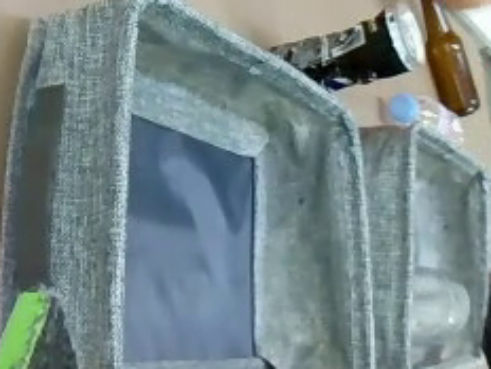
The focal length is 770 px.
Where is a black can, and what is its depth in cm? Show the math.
Position in the image: (384, 47)
Opposite edges: (342, 29), (361, 84)
Size in pixels = sqrt((361 - 342)**2 + (84 - 29)**2) = 58 px
Physical size ~ 4.6 cm
Distance = focal length * physical size / size in pixels = 770 * 4.6 / 58 = 61.1 cm
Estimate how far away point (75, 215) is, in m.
0.362
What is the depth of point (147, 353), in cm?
45.9
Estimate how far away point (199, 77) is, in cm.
49.6
